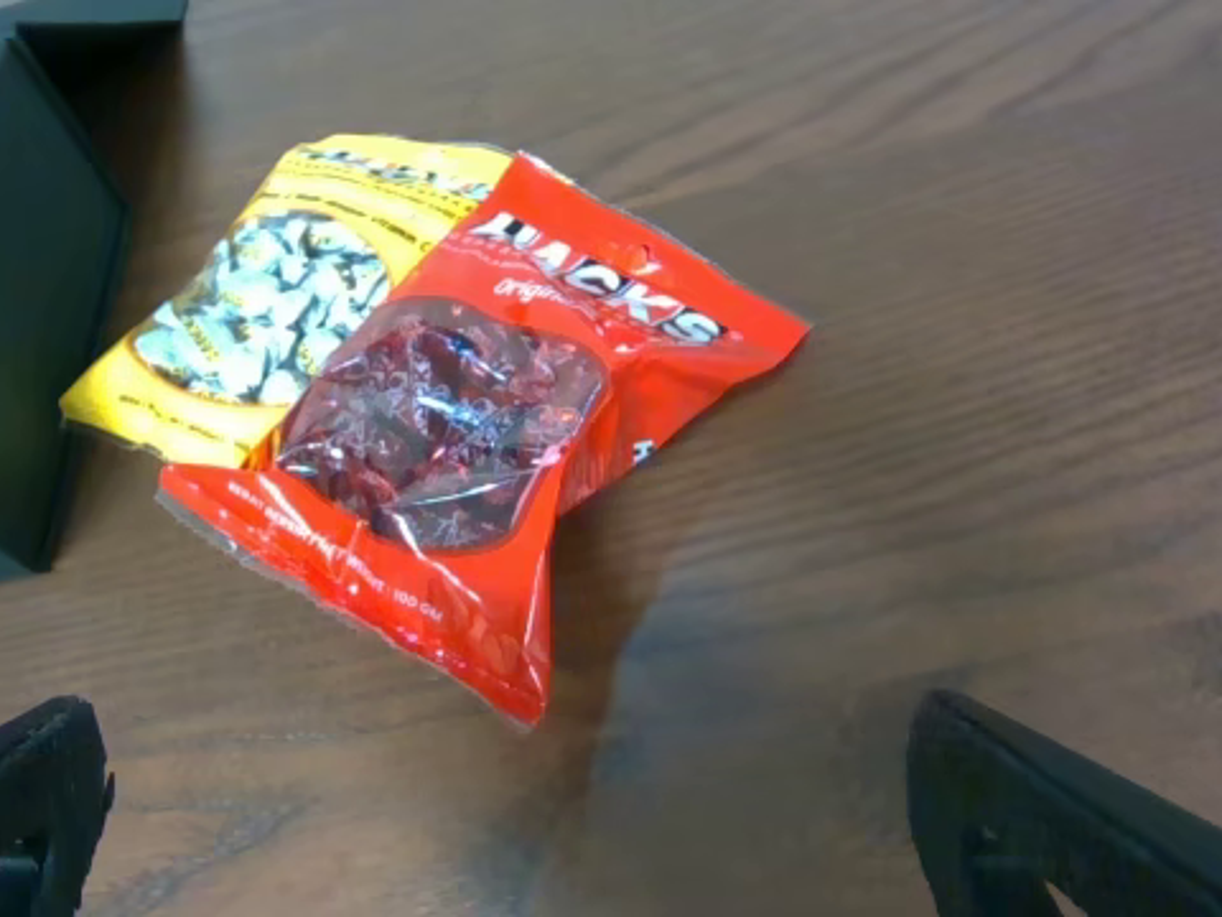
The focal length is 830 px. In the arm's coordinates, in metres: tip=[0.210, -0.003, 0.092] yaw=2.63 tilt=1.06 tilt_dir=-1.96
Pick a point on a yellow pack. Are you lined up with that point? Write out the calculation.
Yellow pack: at (360, 202)
Where the gripper would land if it went straight down: (587, 890)
Gap right in the picture ~ -0.064 m
Gap up in the picture ~ 0.210 m
Picture right, in the arm's axes = (cos(yaw), sin(yaw)) = (cos(2.63), sin(2.63)) = (-0.872, 0.490)
Picture up, in the arm's axes = (-sin(yaw), cos(yaw)) = (-0.490, -0.872)
Move = gap right * picture right + gap up * picture up = -0.064 * (-0.872, 0.490) + 0.210 * (-0.490, -0.872) = (-0.047, -0.214) m
Target = tip + move = (0.210, -0.003) + (-0.047, -0.214) = (0.163, -0.217) m
Length of the move = sqrt((-0.047)**2 + (-0.214)**2) = 0.219 m
Lined up (within 0.02 m)? 0.219 >= 0.02, so no
